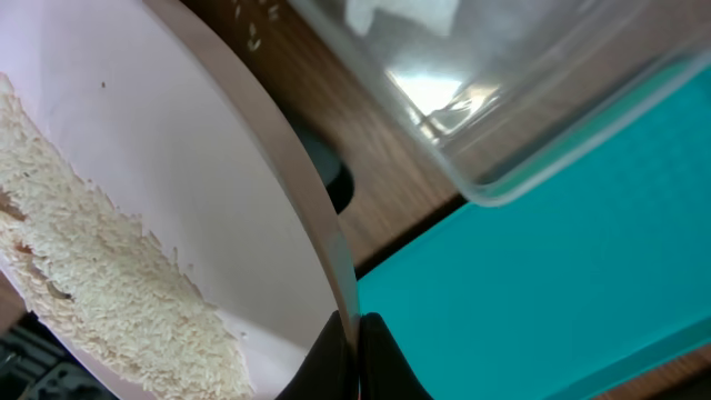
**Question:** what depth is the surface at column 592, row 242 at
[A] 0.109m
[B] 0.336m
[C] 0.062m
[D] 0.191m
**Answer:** B

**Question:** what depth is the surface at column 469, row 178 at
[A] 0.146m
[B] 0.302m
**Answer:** B

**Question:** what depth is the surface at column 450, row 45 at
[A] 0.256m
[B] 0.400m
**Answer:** A

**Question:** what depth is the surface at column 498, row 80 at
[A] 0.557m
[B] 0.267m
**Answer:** B

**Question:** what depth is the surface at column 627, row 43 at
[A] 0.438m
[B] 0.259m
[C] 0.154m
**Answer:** B

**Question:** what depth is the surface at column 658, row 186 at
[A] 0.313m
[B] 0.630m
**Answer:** A

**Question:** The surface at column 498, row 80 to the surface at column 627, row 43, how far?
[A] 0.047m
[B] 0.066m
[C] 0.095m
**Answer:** C

